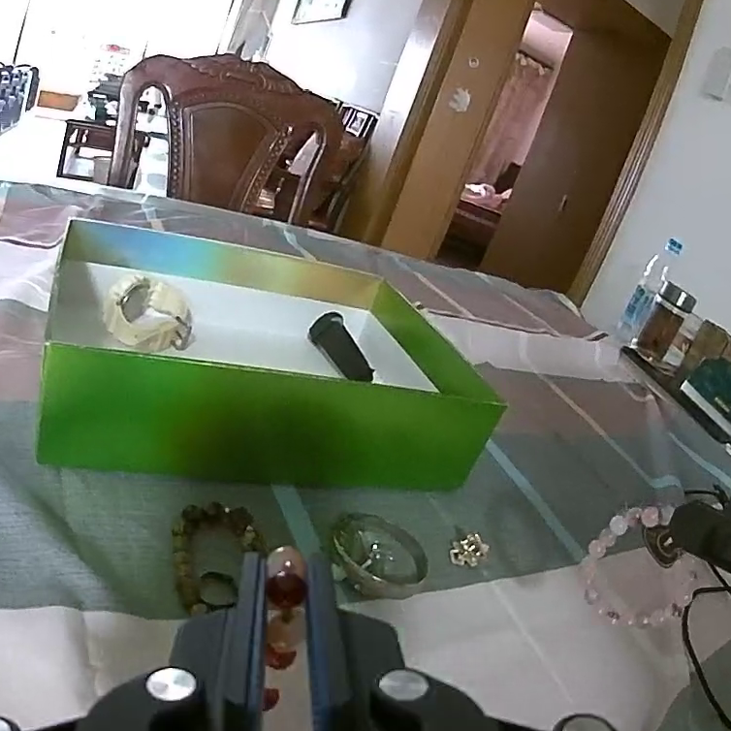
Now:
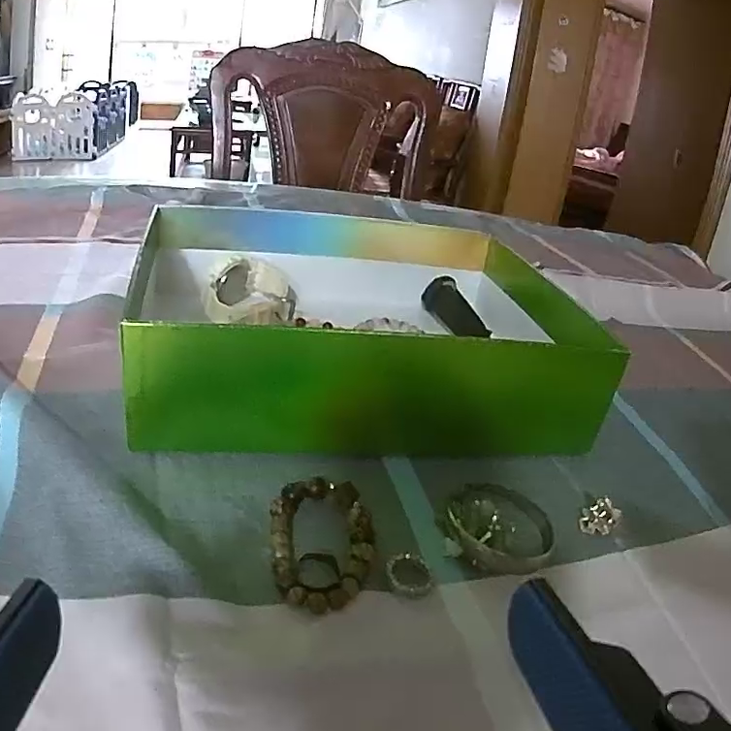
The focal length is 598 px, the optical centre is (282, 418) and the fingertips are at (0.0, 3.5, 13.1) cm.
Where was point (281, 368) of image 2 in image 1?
[184, 397]
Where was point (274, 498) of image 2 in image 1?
[175, 519]
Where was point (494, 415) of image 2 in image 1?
[376, 452]
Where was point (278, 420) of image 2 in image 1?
[177, 444]
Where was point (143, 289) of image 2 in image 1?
[53, 302]
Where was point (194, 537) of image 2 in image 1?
[102, 553]
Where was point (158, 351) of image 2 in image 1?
[73, 374]
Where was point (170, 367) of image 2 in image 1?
[82, 390]
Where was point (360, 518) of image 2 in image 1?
[253, 541]
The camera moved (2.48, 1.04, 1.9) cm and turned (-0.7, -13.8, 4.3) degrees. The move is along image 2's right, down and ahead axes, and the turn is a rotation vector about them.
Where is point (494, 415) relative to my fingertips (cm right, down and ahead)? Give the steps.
In image 1: (376, 452)
Lens distortion: too large to triangulate
Depth ≈ 30.7 cm
Right of the camera ≈ 11.4 cm
Down from the camera ≈ -0.1 cm
Offset = (right, down, depth) − fingertips = (11.4, -0.1, 30.7) − (0.0, 3.5, 13.1) = (11.4, -3.6, 17.6) cm
Between the fingers? no
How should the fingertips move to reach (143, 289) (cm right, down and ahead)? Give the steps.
In image 1: (53, 302)
Lens distortion: too large to triangulate
Depth ≈ 34.9 cm
Right of the camera ≈ -8.4 cm
Down from the camera ≈ -7.8 cm
Offset = (right, down, depth) − fingertips = (-8.4, -7.8, 34.9) − (0.0, 3.5, 13.1) = (-8.4, -11.3, 21.8) cm
Between the fingers? no
